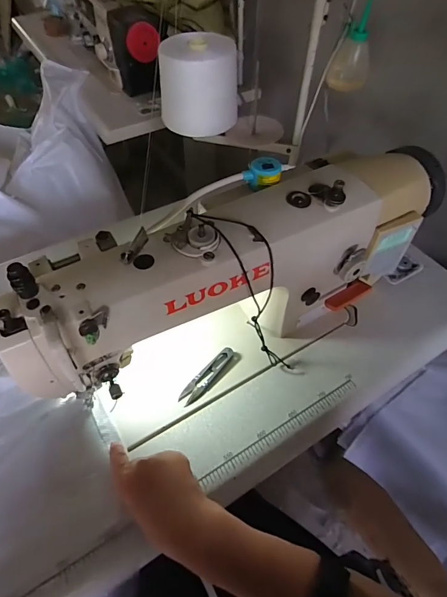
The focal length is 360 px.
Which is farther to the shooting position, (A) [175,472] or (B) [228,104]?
(B) [228,104]

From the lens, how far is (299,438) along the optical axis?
502mm

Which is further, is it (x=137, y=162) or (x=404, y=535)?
(x=137, y=162)

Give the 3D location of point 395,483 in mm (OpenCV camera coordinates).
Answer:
(342, 364, 765)

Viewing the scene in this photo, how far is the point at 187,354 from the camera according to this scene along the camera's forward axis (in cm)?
55.4

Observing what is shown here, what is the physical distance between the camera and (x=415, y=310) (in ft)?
2.027

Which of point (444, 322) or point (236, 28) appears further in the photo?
point (236, 28)

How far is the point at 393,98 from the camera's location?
0.855 m

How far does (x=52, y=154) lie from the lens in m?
0.984

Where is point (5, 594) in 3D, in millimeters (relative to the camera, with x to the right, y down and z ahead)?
(-218, 292, 381)

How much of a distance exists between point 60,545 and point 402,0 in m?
1.049

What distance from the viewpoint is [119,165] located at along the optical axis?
1.967 metres

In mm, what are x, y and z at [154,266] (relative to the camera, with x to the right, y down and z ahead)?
(-69, -33, 361)

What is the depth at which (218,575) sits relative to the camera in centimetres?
34.9

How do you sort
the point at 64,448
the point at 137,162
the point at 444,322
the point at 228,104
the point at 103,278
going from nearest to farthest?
the point at 103,278 < the point at 64,448 < the point at 444,322 < the point at 228,104 < the point at 137,162

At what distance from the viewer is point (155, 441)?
478 millimetres

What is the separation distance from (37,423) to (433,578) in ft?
3.240

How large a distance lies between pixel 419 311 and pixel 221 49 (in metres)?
0.609

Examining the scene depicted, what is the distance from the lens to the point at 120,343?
37.6cm

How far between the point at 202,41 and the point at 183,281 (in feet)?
1.922

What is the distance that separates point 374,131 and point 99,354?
90.5 centimetres

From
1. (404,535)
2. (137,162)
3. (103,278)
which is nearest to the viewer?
(103,278)

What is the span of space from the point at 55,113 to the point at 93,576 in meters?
1.094
